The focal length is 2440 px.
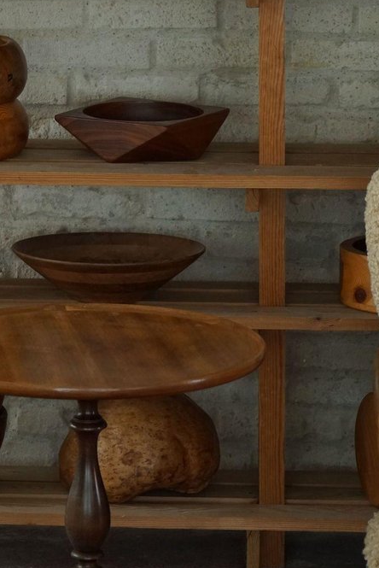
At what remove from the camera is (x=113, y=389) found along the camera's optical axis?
3.72 meters

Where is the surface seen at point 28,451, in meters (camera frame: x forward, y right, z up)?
(5.89, -0.39, -0.40)

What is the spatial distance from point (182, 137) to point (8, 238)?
86 cm

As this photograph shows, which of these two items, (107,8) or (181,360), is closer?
(181,360)

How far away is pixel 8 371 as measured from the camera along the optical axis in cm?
383

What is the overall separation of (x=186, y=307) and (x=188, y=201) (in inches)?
23.7

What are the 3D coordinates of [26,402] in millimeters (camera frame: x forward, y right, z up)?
(5841, -392, -284)

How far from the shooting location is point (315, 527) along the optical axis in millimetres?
5207

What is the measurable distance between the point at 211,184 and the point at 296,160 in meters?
0.36

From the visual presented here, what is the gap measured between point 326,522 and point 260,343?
3.86ft

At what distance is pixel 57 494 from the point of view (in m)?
5.40

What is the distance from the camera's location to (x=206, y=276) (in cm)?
579

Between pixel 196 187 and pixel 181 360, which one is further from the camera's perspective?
pixel 196 187

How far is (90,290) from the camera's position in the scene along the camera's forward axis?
5.11 metres

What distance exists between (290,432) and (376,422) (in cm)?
140

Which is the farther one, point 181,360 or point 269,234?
point 269,234

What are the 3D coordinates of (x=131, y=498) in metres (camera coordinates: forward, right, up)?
(5.29, -0.12, -0.46)

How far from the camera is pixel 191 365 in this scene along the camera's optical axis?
12.9ft

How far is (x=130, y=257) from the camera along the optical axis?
5.40m

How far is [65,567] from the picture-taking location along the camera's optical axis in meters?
5.39

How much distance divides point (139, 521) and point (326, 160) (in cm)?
88
